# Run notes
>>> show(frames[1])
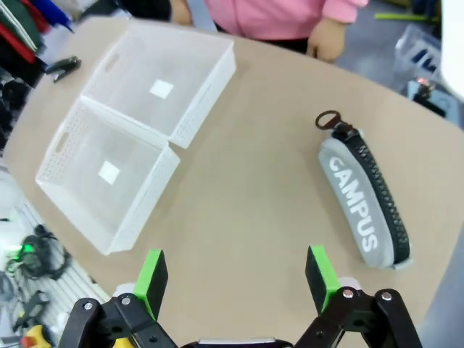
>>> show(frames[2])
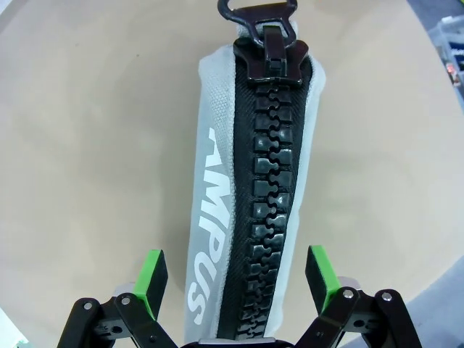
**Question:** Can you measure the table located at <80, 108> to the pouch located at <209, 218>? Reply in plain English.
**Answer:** I get 13.4 cm.

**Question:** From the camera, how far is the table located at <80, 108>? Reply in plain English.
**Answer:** About 18.0 cm.

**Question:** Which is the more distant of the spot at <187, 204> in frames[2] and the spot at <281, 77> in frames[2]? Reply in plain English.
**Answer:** Looks like the spot at <187, 204> in frames[2].

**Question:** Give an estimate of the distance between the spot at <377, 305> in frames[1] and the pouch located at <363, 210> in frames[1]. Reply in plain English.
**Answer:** About 28.4 cm.

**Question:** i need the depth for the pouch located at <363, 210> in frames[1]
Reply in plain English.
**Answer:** Roughly 33.6 cm.

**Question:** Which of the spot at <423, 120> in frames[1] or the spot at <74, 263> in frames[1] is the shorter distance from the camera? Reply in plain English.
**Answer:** The spot at <423, 120> in frames[1] sits closer.

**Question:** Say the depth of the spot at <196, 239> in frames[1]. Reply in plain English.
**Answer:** 42.8 cm or so.

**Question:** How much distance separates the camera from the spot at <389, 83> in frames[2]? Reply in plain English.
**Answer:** Around 17.2 cm.

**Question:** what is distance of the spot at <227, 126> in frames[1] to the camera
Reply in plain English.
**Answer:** Its depth is about 46.7 cm.

